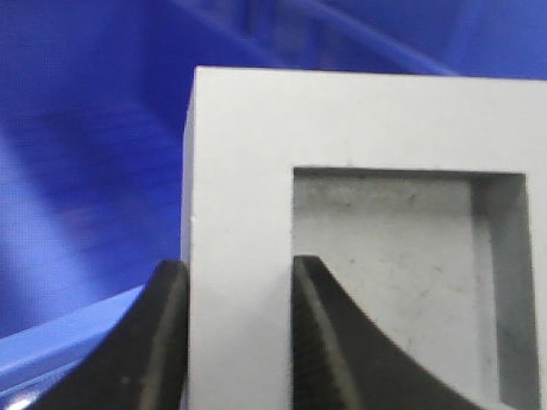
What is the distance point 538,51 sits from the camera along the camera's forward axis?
51.3 centimetres

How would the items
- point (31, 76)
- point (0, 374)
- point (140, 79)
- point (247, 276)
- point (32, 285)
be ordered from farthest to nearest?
1. point (140, 79)
2. point (31, 76)
3. point (32, 285)
4. point (0, 374)
5. point (247, 276)

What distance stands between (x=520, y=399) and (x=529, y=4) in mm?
463

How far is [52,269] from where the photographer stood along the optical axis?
498mm

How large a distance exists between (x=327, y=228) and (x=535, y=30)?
460 mm

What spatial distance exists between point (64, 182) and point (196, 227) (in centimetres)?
52.5

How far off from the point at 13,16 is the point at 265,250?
0.599 metres

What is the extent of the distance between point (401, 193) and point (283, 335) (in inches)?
1.74

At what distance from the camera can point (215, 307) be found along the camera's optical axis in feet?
0.359

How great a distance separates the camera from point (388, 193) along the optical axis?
0.133 meters

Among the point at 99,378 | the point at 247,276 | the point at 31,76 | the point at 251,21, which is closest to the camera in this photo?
the point at 99,378

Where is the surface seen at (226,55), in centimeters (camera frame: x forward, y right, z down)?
(57.2, -4.6, -14.9)

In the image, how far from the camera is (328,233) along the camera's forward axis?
0.429ft

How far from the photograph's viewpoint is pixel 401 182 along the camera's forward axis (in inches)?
5.27

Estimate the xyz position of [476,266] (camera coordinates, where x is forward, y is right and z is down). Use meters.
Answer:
(0.134, 0.044, 0.013)

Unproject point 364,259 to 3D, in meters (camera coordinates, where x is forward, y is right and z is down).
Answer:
(0.131, 0.020, 0.012)

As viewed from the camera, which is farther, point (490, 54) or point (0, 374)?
point (490, 54)

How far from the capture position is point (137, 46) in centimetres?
70.7

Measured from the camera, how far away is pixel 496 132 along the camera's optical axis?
12.4 cm

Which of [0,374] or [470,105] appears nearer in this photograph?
[470,105]

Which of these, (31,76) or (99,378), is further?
(31,76)

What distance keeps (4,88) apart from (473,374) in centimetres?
63.8

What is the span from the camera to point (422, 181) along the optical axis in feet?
0.440
